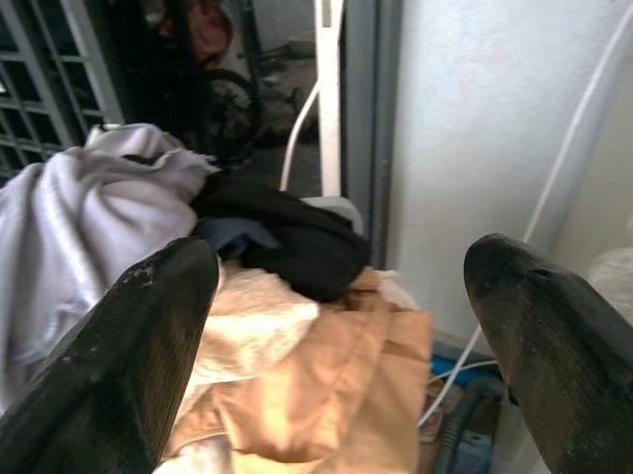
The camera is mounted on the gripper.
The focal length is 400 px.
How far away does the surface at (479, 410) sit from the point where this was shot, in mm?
847
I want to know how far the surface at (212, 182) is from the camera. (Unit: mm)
289
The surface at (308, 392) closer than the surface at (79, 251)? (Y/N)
N
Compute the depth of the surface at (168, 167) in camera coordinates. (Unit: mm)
268
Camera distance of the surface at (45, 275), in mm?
198
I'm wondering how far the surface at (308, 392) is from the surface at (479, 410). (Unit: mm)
755
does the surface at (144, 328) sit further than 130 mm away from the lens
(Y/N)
N
